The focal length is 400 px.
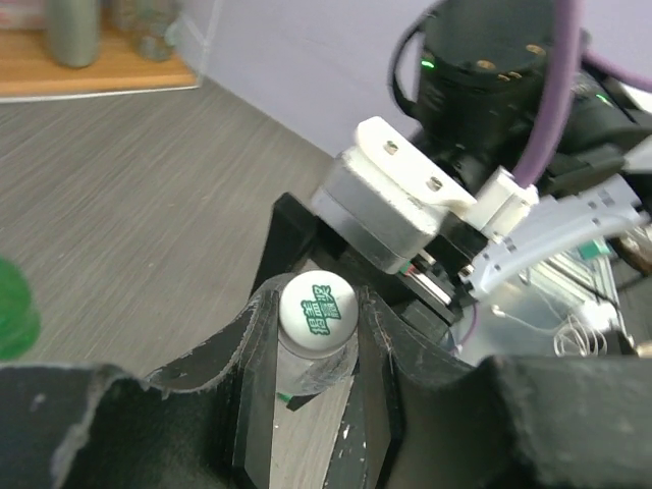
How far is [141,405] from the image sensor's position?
0.130ft

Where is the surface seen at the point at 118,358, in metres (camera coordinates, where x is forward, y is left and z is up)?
(0.408, 0.214, -0.115)

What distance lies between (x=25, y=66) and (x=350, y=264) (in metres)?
0.579

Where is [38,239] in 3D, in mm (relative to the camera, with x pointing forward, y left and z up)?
(433, 316, 7)

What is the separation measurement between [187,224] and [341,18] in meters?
0.387

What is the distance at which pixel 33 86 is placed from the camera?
1.698ft

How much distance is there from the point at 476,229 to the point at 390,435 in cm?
8.4

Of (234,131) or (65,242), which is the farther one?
(234,131)

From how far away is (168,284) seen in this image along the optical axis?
47.3 centimetres

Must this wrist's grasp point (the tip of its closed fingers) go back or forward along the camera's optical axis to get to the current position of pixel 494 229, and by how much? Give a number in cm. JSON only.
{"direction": "back", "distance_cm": 1.9}

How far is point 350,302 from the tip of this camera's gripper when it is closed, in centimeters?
2.9

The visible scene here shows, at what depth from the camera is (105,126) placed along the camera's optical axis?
0.551m

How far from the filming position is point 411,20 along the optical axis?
1.896 ft

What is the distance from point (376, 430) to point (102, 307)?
1.393ft

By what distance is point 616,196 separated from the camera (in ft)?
1.331

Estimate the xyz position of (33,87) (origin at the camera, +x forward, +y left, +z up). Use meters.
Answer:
(0.517, 0.385, 0.209)

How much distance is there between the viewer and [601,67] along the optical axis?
25.5 centimetres

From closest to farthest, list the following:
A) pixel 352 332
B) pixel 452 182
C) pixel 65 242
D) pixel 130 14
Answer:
pixel 352 332 < pixel 452 182 < pixel 65 242 < pixel 130 14

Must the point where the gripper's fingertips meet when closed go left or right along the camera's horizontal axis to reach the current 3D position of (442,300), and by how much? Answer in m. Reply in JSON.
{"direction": "right", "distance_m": 0.058}

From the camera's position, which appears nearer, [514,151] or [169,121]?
[514,151]

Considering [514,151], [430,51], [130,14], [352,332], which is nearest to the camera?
[352,332]

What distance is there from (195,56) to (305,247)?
58.7 cm

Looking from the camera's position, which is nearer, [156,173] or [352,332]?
[352,332]

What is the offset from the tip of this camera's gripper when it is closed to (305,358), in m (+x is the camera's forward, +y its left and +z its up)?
(-0.026, 0.003, -0.016)

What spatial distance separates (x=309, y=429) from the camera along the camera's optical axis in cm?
45.7

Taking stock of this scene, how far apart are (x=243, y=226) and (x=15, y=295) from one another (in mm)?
299

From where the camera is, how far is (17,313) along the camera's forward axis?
30.8 cm
